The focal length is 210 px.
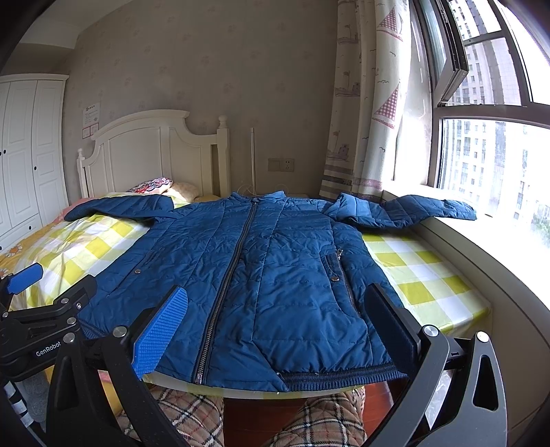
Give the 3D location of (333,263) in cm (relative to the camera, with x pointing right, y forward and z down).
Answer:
(9.7, 35.4, 6.2)

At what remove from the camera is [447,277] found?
312mm

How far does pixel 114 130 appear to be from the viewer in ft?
3.840

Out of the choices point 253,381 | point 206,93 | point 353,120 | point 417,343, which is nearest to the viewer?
point 417,343

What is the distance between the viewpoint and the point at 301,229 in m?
0.470

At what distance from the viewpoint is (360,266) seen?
13.33 inches

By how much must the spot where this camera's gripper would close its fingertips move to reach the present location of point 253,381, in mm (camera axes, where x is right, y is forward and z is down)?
(-24, 35, 112)

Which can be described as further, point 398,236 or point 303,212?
point 303,212

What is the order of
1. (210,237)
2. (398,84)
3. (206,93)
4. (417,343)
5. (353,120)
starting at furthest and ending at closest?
(206,93) > (353,120) > (398,84) > (210,237) > (417,343)

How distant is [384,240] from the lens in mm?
470

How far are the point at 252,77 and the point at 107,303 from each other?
4.686ft

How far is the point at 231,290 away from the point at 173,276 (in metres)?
0.103

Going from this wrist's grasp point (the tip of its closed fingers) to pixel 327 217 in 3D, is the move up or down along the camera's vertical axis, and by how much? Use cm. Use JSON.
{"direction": "up", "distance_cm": 6.2}

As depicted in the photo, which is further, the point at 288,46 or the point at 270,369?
the point at 288,46

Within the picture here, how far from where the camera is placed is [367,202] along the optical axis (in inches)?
24.33

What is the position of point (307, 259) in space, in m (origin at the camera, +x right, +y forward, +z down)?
(0.052, 0.353, 0.053)

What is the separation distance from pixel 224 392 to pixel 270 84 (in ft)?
4.851

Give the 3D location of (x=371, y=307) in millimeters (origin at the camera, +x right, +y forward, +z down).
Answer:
(49, 97, 41)

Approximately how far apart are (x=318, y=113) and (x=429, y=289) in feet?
4.136

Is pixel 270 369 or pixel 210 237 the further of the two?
pixel 210 237

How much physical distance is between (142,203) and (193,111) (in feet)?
3.187

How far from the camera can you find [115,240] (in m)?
0.433

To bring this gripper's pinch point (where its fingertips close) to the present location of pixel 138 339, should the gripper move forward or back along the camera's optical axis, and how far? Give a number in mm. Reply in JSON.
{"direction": "back", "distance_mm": 70}

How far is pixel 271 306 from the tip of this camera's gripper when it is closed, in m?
0.124

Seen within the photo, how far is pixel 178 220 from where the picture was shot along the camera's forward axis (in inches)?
21.57

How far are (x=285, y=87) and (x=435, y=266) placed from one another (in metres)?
1.311

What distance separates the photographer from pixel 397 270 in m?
0.354
